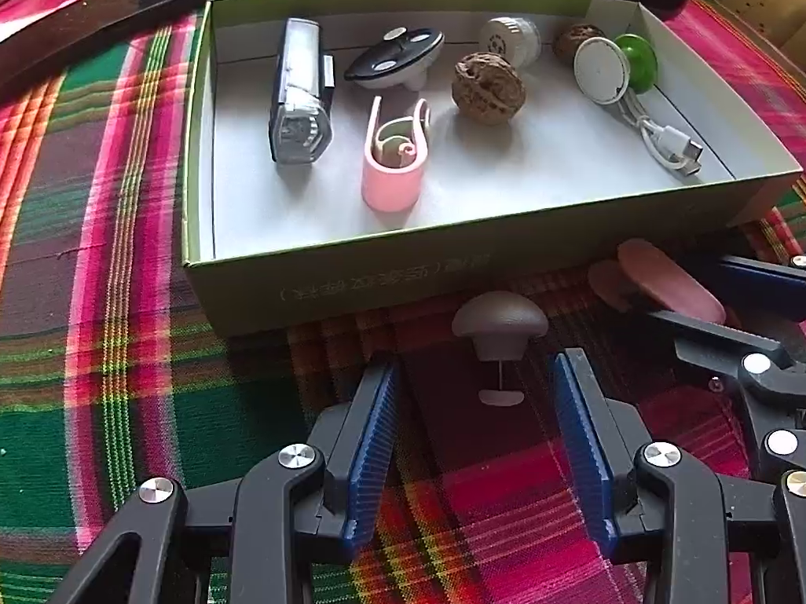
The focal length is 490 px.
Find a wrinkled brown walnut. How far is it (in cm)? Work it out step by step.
Position in the image: (489, 88)
Opposite edges: (452, 89), (525, 89)
Size in the image = 525 - 452 = 73 px
True size: about 3.0 cm
Distance = focal length * true size / size in the image = 490 * 3.0 / 73 = 20.1 cm
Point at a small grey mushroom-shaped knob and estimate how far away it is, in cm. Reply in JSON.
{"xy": [500, 326], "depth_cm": 12.3}
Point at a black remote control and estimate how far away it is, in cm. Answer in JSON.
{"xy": [90, 20], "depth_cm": 19.0}
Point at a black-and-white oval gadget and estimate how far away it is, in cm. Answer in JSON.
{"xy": [393, 59], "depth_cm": 19.0}
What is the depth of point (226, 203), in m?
0.149
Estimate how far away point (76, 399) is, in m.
0.099
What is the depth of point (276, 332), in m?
0.130
